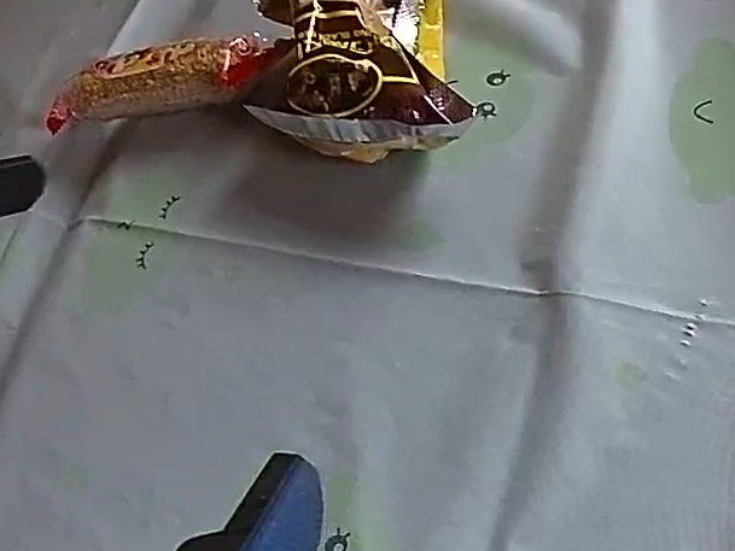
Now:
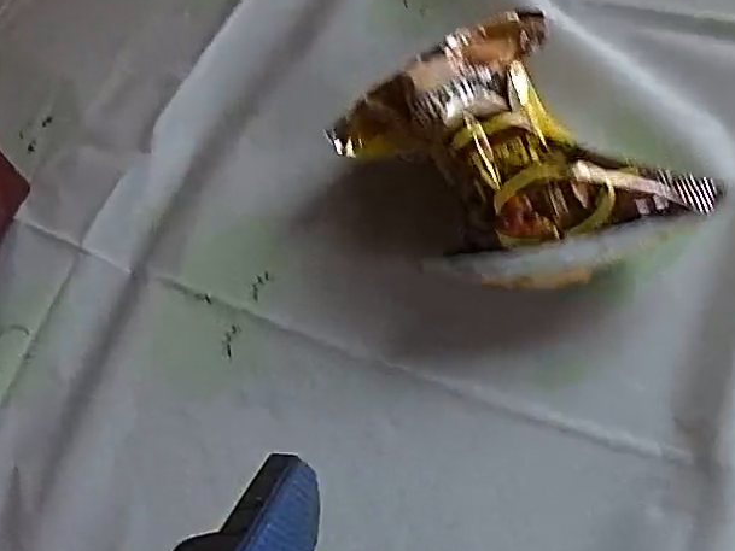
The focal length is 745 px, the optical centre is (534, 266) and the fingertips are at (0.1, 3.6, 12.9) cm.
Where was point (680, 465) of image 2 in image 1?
[526, 298]
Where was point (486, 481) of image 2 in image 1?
[358, 334]
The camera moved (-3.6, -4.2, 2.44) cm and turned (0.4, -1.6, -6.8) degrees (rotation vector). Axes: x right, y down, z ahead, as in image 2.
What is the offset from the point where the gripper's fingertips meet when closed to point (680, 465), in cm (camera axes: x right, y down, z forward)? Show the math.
Match in image 1: (526, 298)
Lens distortion: small
Corrected for the turn = (526, 298) rotated by (-0.4, 1.6, 6.8) degrees = (543, 303)
Parallax in y = 303 - 465 = -162 px
Pixels from centre = 303 - 266 = 37 px
Depth = (focal length * move down - pixels from centre * move ahead) / parallax = (745 * (-4.2) - 37 * 2.44) / (-162) = (-3129 - 90.28) / (-162) = -3219.28 / (-162) = 19.9 cm
Right of the camera ≈ 4.0 cm
Down from the camera ≈ 5.5 cm
From the fingertips = (right, down, depth) - fingertips = (4.0, 5.5, 19.9) - (0.1, 3.6, 12.9) = (3.9, 1.9, 7.0) cm
Between the fingers? no
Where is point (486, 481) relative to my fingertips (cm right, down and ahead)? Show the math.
Match in image 1: (358, 334)
Lens distortion: small
Corrected for the turn = (358, 334) rotated by (-0.4, 1.6, 6.8) degrees = (373, 319)
Parallax in y = 319 - 481 = -162 px
Pixels from centre = 319 - 266 = 53 px
Depth = (focal length * move down - pixels from centre * move ahead) / parallax = (745 * (-4.2) - 53 * 2.44) / (-162) = (-3129 - 129.32) / (-162) = -3258.32 / (-162) = 20.1 cm
Right of the camera ≈ -1.3 cm
Down from the camera ≈ 6.0 cm
From the fingertips = (right, down, depth) - fingertips = (-1.3, 6.0, 20.1) - (0.1, 3.6, 12.9) = (-1.4, 2.4, 7.2) cm
Between the fingers? no
